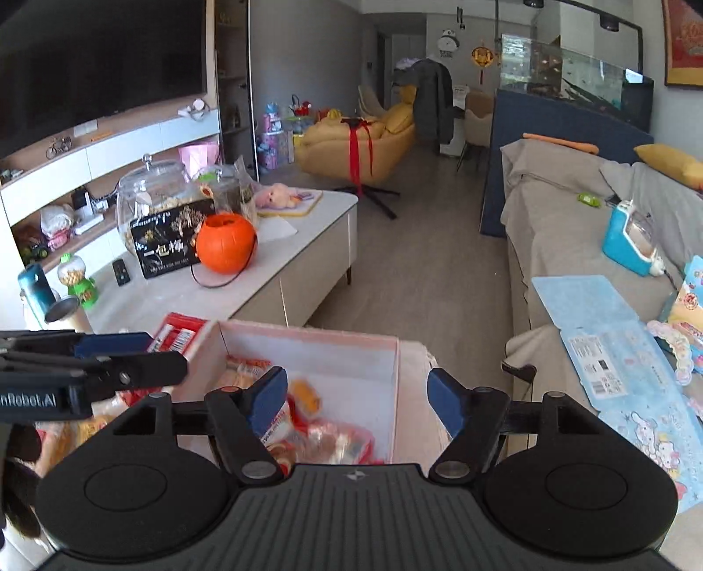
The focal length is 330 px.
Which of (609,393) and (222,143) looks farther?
(222,143)

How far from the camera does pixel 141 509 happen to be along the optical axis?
0.124 feet

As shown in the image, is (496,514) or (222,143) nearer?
(496,514)

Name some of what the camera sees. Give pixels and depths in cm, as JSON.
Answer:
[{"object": "red pouch", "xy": [325, 439], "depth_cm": 26.6}]

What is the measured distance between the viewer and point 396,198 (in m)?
2.342

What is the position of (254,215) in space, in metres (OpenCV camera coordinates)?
(-0.299, -0.237, 0.908)

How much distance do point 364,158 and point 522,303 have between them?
1209mm

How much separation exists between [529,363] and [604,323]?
20.2cm

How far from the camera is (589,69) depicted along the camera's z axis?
115.2cm

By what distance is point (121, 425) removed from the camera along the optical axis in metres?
0.064

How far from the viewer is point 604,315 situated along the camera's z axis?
0.555 meters

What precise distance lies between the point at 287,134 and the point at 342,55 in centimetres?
199.1

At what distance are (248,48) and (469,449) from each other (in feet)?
10.006

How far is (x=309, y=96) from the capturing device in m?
3.463

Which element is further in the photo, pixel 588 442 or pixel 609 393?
pixel 609 393

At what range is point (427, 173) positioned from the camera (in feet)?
9.830

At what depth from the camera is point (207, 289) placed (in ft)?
2.316

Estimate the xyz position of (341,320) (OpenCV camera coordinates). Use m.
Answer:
(-0.059, 0.090, 1.252)
